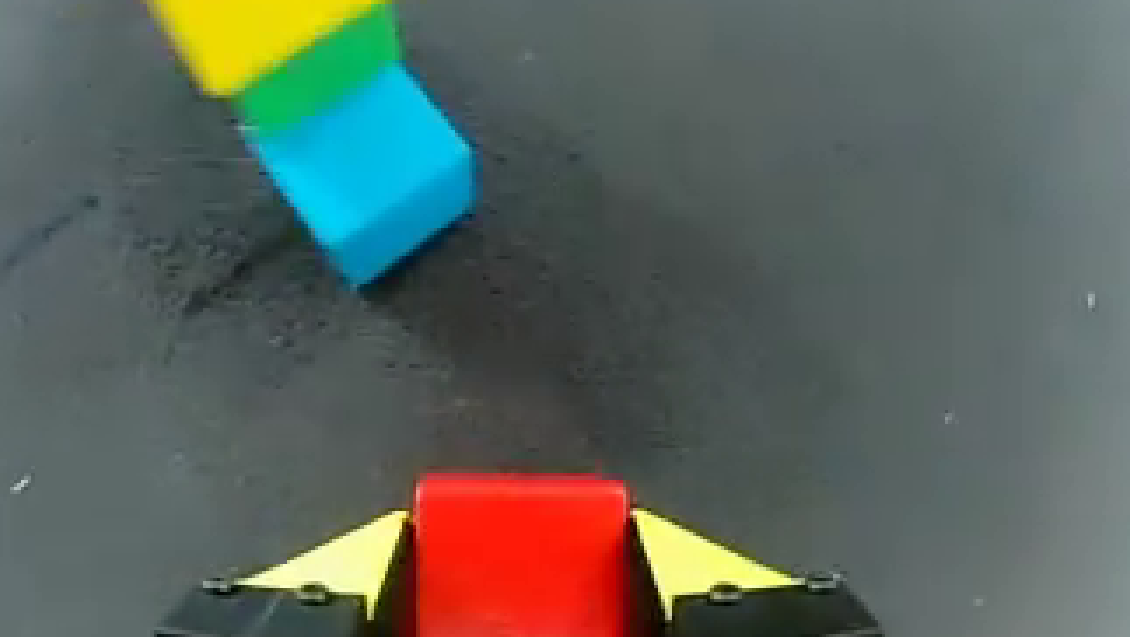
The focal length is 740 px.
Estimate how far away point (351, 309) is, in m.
0.15
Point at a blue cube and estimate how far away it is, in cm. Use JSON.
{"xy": [379, 173], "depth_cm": 12.6}
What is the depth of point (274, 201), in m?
0.15
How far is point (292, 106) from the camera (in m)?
0.12
